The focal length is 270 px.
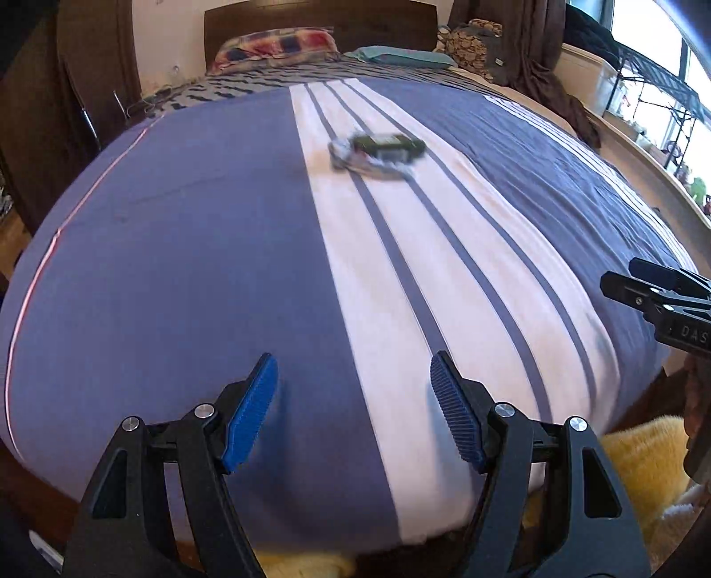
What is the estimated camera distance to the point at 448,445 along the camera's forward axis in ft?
0.379

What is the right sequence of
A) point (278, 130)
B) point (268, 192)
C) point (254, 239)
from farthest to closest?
point (278, 130) → point (268, 192) → point (254, 239)

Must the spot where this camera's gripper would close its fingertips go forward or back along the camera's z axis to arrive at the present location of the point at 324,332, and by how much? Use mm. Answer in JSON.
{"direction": "forward", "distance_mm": 23}

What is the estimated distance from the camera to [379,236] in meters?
0.205

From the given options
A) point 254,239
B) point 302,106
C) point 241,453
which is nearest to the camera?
point 241,453

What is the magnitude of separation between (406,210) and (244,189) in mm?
159

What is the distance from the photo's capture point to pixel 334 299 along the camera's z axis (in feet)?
0.549

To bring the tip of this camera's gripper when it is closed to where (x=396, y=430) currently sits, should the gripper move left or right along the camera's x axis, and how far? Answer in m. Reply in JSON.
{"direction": "right", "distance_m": 0.020}

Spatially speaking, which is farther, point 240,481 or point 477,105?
point 477,105

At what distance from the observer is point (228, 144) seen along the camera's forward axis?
1.074 ft

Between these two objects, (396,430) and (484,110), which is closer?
(396,430)

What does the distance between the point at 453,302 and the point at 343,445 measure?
108 mm

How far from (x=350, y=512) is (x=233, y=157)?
1.210 feet

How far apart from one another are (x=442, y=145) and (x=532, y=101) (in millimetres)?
1144

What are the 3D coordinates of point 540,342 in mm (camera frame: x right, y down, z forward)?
(118, 36, 146)

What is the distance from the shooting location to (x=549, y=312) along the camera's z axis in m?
0.159

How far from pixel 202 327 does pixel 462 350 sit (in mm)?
157

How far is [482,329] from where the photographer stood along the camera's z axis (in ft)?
0.503

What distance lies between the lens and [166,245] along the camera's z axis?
0.643ft

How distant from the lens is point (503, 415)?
0.222 feet

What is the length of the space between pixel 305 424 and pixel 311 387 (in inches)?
0.79

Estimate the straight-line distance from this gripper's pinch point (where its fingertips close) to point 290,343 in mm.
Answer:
40

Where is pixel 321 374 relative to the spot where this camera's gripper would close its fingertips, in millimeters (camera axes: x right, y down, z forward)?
(-18, 11, 7)

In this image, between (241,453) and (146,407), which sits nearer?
(241,453)

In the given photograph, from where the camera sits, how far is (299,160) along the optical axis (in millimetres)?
285

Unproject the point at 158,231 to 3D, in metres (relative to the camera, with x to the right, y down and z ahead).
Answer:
(-0.188, -0.053, 0.208)

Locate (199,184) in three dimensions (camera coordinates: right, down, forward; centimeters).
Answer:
(-17.6, -11.5, 25.7)
